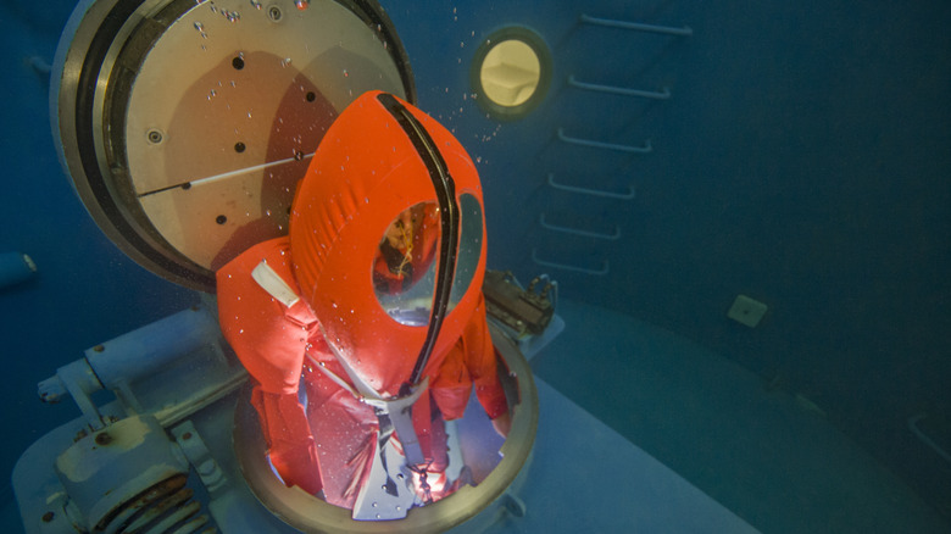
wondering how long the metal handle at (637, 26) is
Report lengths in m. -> 0.35
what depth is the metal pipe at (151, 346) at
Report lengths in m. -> 1.38
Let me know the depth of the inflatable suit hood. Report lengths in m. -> 1.09
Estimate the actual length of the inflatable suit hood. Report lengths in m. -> 0.61
